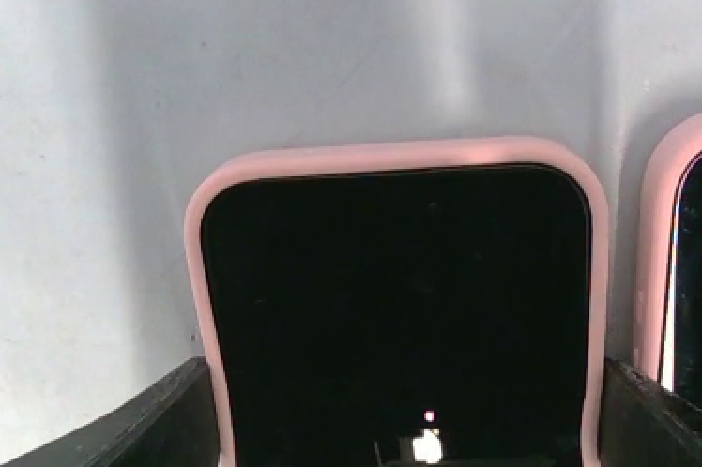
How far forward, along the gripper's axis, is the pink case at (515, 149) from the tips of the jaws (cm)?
I'd say 1.9 cm.
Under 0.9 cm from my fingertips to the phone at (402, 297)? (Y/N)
N
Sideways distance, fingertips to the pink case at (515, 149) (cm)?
About 1.8 cm to the right, I think.
